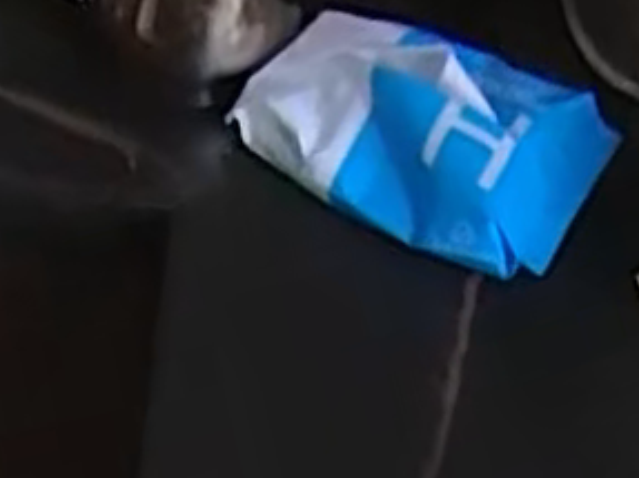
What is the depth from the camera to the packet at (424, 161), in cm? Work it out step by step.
Edge pixels: (254, 74), (584, 204)
Actual span across the line of sight ≈ 17.6 cm
Apparent span = √((584 - 254)² + (204 - 74)²) = 355 px
Focal length ≈ 1520 px
Distance from the camera = focal length · actual span / apparent span = 1520 · 17.6 / 355 = 75.4 cm
